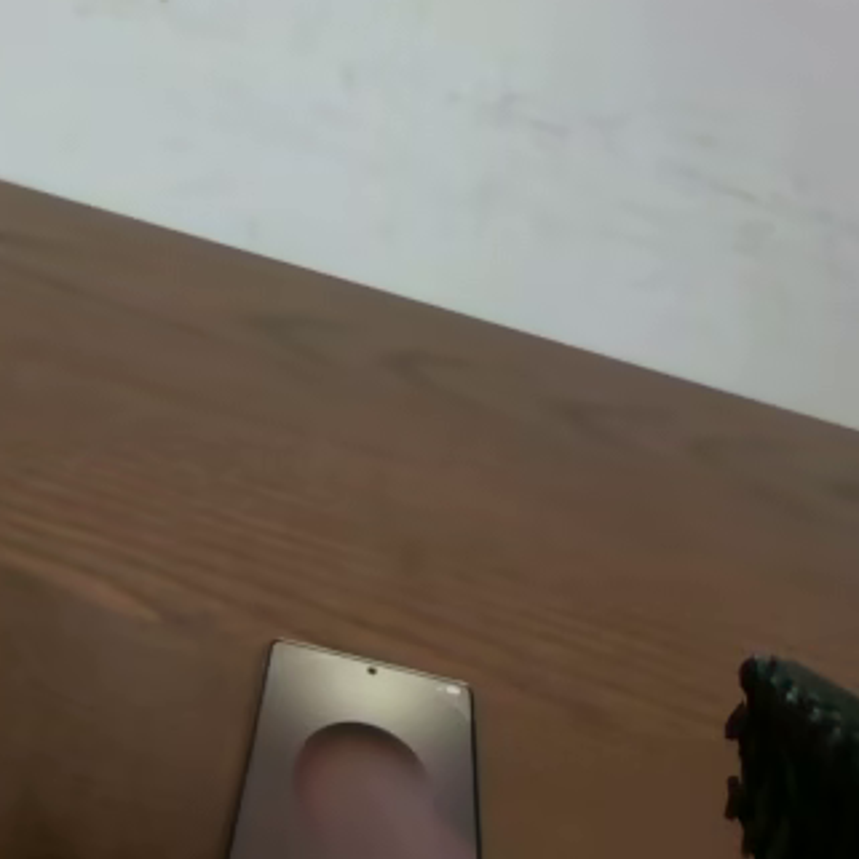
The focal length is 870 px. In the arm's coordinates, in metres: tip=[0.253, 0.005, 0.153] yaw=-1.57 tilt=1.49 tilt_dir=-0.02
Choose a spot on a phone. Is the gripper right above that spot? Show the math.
Phone: pixel (357, 812)
Where the gripper would land: below the picture
Offset right in the picture ≈ 0.052 m
Offset up in the picture ≈ 0.103 m
Picture right, in the arm's axes = (cos(yaw), sin(yaw)) = (cos(-1.57), sin(-1.57)) = (0.001, -1.000)
Picture up, in the arm's axes = (-sin(yaw), cos(yaw)) = (1.000, 0.001)
Move = offset right × picture right + offset up × picture up = 0.052 × (0.001, -1.000) + 0.103 × (1.000, 0.001) = (0.103, -0.052) m
New position = tip + move = (0.253, 0.005) + (0.103, -0.052) = (0.356, -0.047) m
Length of the move = √(0.103² + (-0.052)²) = 0.115 m
Lined up (within 0.02 m)? 0.115 ≥ 0.02, so no
